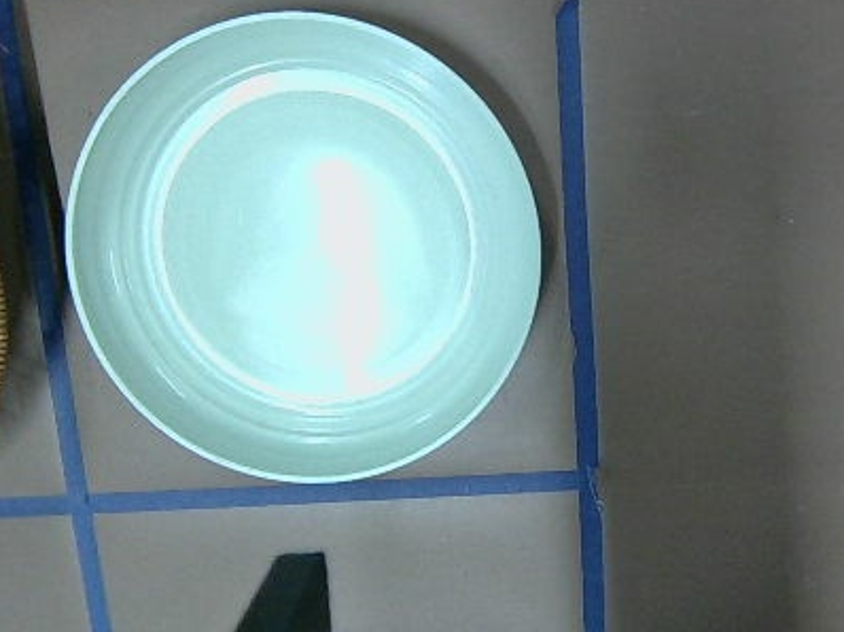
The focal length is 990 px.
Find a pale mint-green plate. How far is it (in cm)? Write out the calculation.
Position in the image: (302, 236)
Opposite edges: (66, 247), (539, 247)
Span in the image = 539 - 66 = 473 px
Actual span ≈ 19.4 cm
Depth = focal length × actual span / span in the image = 990 × 19.4 / 473 = 40.6 cm
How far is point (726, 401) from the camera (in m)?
0.445
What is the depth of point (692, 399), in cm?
44.5
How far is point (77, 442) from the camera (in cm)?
45.4
